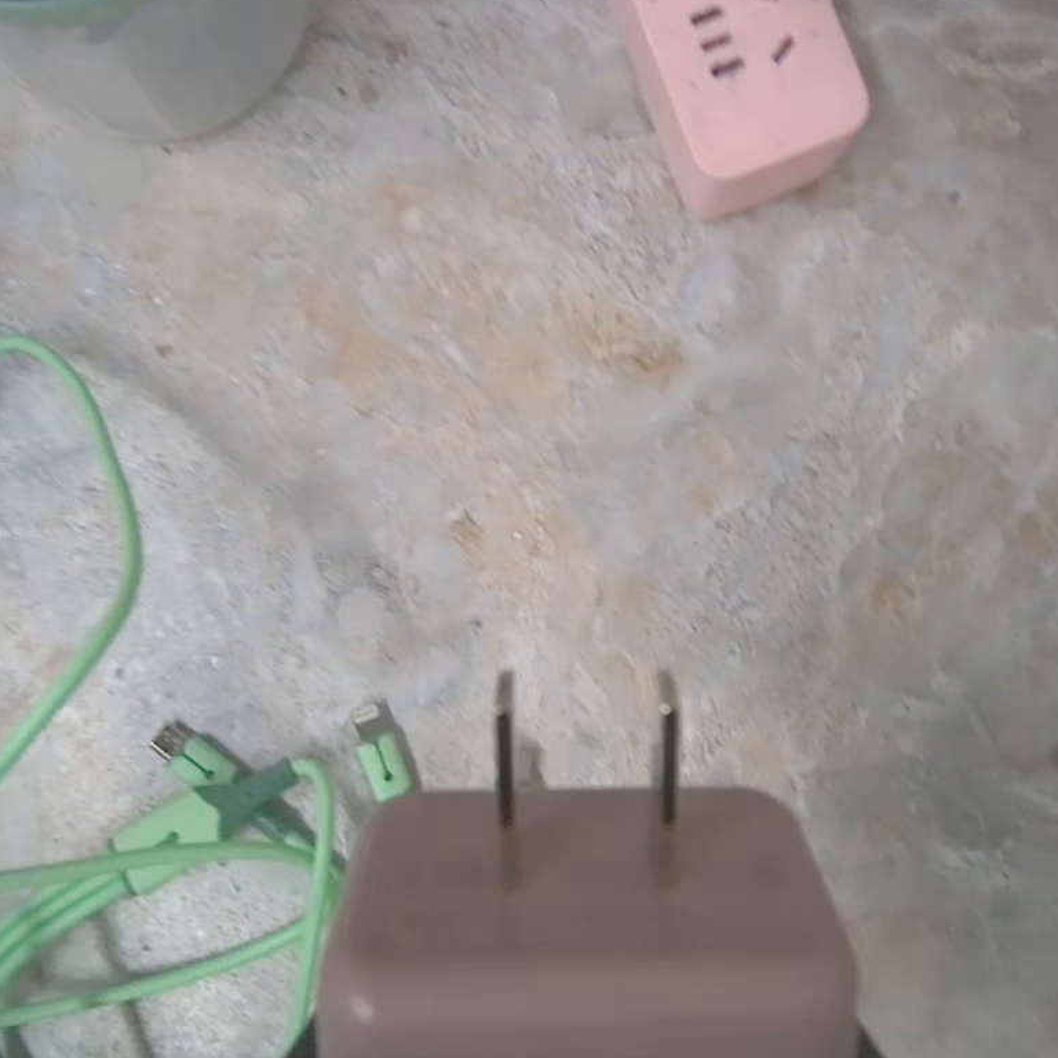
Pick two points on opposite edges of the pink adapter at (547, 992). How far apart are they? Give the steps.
Real size ≈ 3.8 cm
Opposite edges: (321, 992), (856, 992)
Size in pixels = 856 − 321 = 535 px
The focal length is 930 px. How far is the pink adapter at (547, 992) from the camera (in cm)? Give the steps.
Depth = focal length × real size / size in pixels = 930 × 3.8 / 535 = 6.6 cm
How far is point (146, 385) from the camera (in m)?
0.237
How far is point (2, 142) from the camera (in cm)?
24.5
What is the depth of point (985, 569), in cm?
23.5
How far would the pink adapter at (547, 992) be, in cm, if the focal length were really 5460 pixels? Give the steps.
Depth = focal length × real size / size in pixels = 5460 × 3.8 / 535 = 38.8 cm
